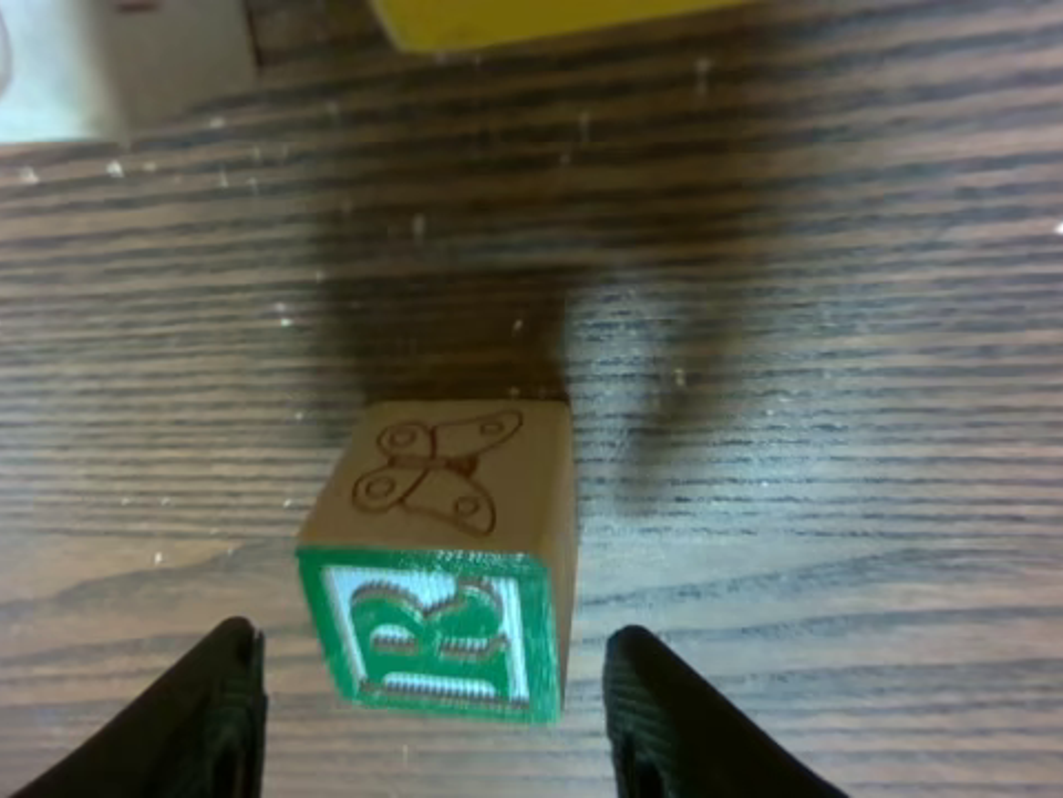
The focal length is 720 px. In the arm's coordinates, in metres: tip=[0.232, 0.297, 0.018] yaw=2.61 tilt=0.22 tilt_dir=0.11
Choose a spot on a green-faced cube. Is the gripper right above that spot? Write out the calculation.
Green-faced cube: pixel (437, 553)
Spot straight below the gripper: (450, 660)
Gap right in the picture ≈ -0.002 m
Gap up in the picture ≈ 0.022 m
Picture right, in the arm's axes = (cos(yaw), sin(yaw)) = (cos(2.61), sin(2.61)) = (-0.862, 0.507)
Picture up, in the arm's axes = (-sin(yaw), cos(yaw)) = (-0.507, -0.862)
Move = gap right · picture right + gap up · picture up = -0.002 · (-0.862, 0.507) + 0.022 · (-0.507, -0.862) = (-0.009, -0.020) m
Target = tip + move = (0.232, 0.297) + (-0.009, -0.020) = (0.223, 0.277) m
Distance to move = √((-0.009)² + (-0.020)²) = 0.022 m
Lined up (within 0.02 m)? 0.022 ≥ 0.02, so no
